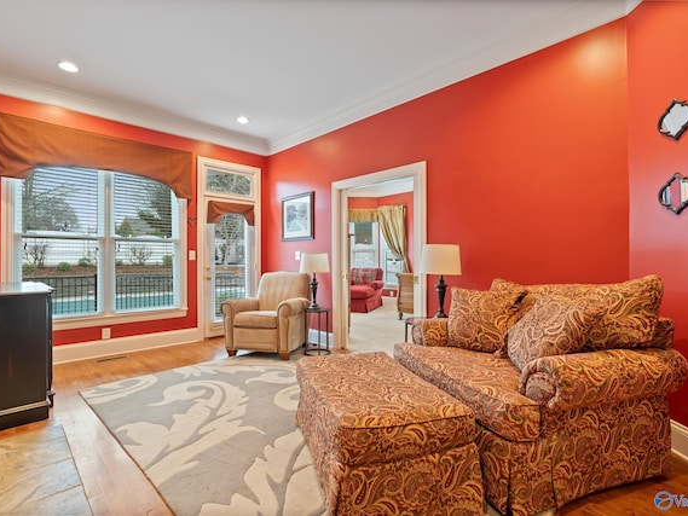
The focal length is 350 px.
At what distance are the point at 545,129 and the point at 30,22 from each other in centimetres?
390

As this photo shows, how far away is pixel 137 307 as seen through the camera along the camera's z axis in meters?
4.11

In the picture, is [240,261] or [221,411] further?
[240,261]

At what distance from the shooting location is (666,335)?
5.74 ft

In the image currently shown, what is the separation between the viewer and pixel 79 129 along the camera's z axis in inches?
143

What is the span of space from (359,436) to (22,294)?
2.36 metres

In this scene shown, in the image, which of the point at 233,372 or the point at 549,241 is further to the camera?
the point at 233,372

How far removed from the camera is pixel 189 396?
2.64m

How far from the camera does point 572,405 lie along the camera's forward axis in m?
1.44

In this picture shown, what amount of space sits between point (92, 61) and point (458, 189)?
136 inches

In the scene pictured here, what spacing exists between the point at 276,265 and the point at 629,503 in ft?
14.3

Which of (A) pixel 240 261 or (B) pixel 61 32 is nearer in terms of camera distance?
(B) pixel 61 32

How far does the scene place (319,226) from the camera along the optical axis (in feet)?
14.8

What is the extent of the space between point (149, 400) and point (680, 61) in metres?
4.03

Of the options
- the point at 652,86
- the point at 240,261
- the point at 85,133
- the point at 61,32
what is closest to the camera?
the point at 652,86

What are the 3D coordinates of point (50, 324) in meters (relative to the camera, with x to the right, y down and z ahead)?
(-2.09, 0.47, 2.40)

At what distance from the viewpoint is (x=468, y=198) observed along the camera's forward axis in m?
3.06

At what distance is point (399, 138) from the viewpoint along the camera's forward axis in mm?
3603

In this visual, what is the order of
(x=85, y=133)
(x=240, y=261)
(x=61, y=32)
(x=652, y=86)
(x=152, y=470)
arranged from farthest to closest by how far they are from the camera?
(x=240, y=261), (x=85, y=133), (x=61, y=32), (x=652, y=86), (x=152, y=470)

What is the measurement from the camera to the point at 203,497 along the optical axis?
60.4 inches

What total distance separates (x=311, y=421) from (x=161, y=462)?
2.70 feet

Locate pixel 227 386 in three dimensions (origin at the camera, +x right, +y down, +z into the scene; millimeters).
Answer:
(-979, 1078, 2880)

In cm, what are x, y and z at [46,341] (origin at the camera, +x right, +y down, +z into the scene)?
(-206, 58, 234)
